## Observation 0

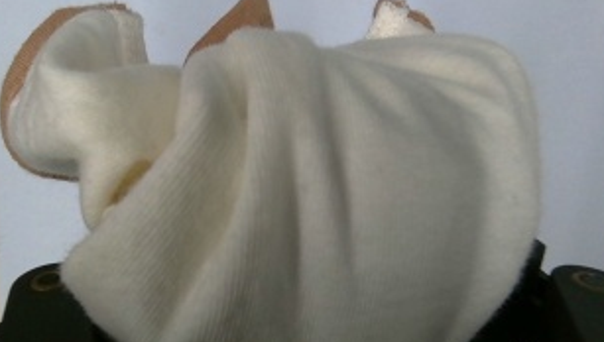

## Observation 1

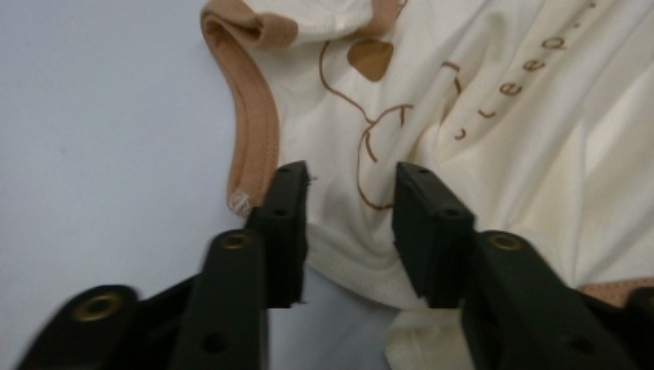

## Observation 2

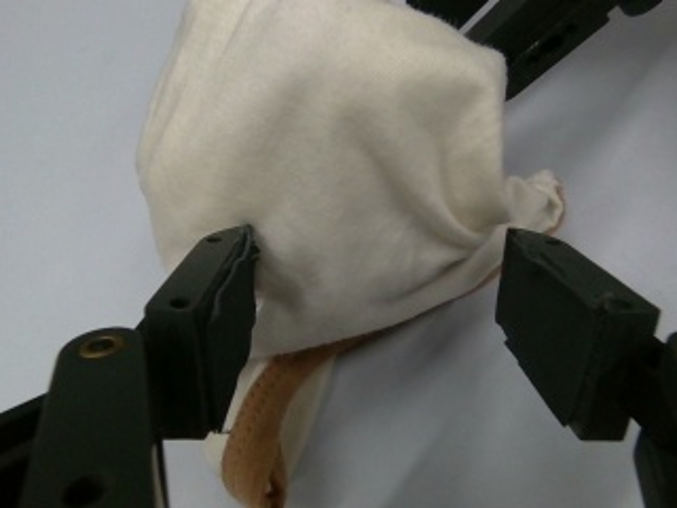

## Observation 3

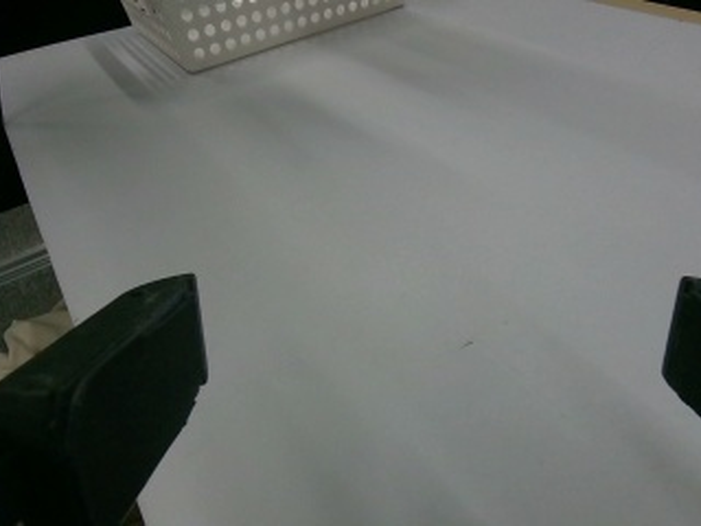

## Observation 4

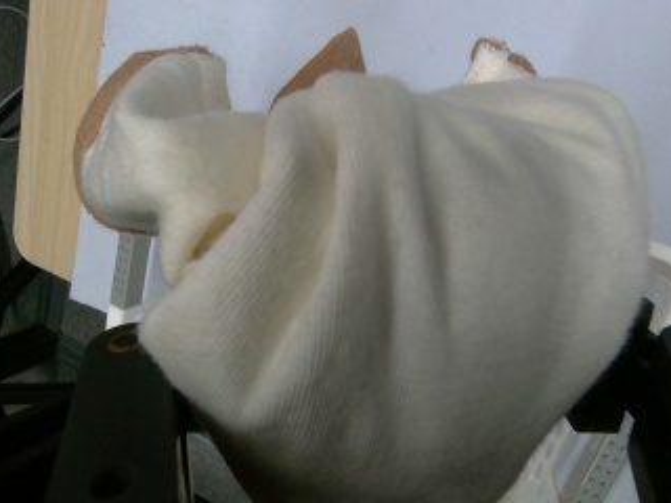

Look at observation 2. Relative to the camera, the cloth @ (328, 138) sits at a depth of 8.2 cm.
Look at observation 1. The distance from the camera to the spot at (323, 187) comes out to 10.5 cm.
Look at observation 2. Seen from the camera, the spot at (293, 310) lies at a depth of 9.8 cm.
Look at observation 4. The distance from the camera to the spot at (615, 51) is 21.9 cm.
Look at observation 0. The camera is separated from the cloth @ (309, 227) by 6.1 cm.
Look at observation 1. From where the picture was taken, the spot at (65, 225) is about 12.7 cm away.
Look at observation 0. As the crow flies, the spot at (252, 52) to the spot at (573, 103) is 22.8 cm.
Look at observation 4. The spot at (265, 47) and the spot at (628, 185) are 25.9 cm apart.
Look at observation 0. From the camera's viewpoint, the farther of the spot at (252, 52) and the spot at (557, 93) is the spot at (557, 93).
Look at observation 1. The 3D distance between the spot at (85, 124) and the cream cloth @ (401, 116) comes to 13.5 cm.
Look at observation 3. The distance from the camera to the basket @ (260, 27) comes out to 41.2 cm.
